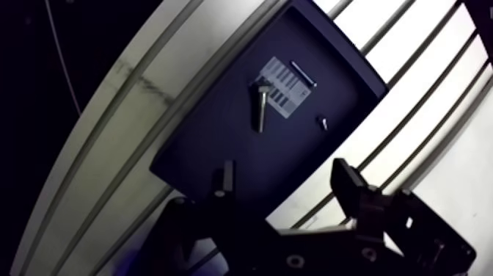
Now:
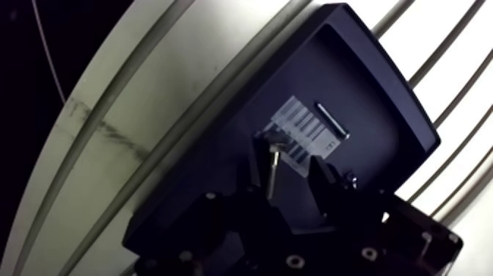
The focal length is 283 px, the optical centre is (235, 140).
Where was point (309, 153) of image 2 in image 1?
[289, 99]
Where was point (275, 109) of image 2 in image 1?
[262, 66]
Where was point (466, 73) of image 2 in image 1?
[413, 44]
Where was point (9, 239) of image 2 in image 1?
[42, 188]
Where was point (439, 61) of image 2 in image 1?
[387, 34]
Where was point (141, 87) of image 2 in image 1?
[171, 52]
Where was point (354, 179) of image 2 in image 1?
[324, 120]
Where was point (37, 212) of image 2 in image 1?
[75, 158]
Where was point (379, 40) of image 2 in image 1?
[334, 20]
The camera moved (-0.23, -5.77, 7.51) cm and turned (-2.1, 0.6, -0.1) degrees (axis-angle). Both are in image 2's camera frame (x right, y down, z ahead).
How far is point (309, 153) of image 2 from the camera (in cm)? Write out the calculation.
In image 1: (289, 99)
Lens distortion: small
With the camera's turn undone = (289, 99) rotated by (2.1, -0.6, 0.1) degrees = (286, 89)
Shift in y = 89 - 153 = -64 px
Pixels from centre = 89 - 140 = -51 px
Depth = (focal length * move down - pixels from centre * move ahead) / shift = (283 * (-5.77) - (-51) * 7.51) / (-64) = (-1632.91 - (-383.01)) / (-64) = -1249.9 / (-64) = 19.5 cm
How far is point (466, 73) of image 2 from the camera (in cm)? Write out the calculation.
In image 1: (413, 44)
Lens distortion: too large to triangulate
Depth by eye ~ 17.3 cm
